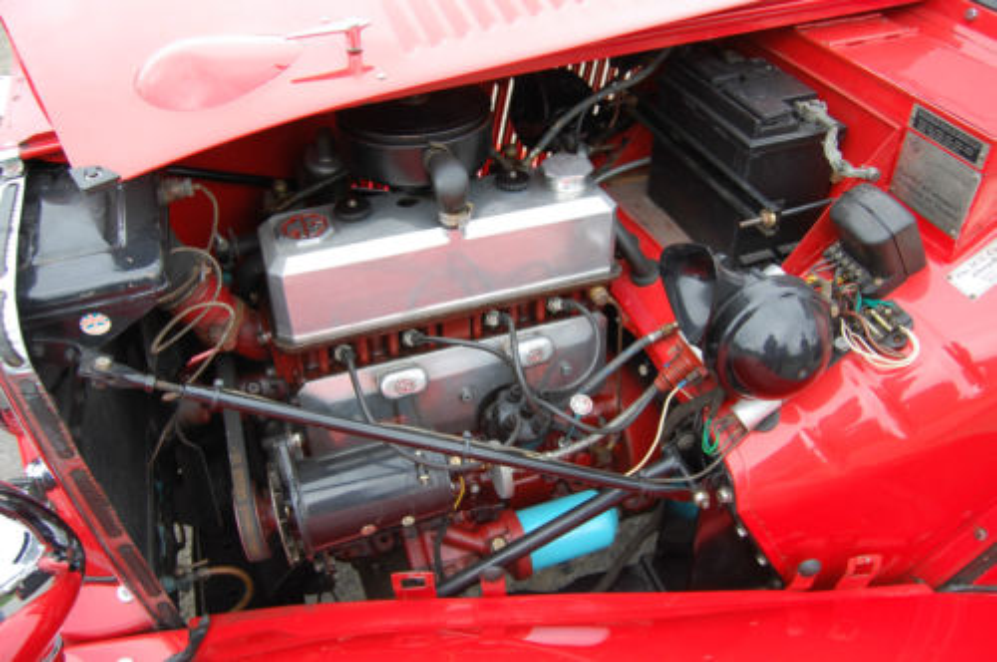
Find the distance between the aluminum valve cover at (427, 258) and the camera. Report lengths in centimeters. 137.8cm.
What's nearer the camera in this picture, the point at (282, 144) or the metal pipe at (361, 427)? The metal pipe at (361, 427).
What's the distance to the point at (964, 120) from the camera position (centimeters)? 136.5cm.
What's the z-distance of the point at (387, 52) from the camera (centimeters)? 130.5cm.
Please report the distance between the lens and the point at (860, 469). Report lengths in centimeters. 137.3cm.
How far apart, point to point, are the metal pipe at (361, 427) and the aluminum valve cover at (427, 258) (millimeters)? 210mm.
